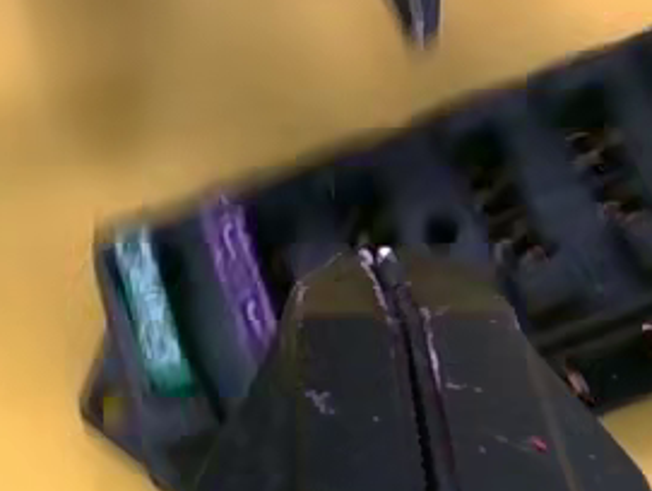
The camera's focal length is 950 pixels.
which nearer point <422, 277> vs point <453, 121>	point <422, 277>
point <188, 32> depth estimate	16.8 cm
point <253, 63> distance from viewpoint	16.5 cm
line length point <487, 241> to point <453, 121>	1.7 cm
camera range to point <487, 241>	12.4 cm
true distance point <253, 63> to point <422, 277>	8.2 cm
estimated 3D distance, point <518, 155> to point <188, 32>	7.2 cm
depth diff point <518, 155> - point <285, 379>	5.4 cm
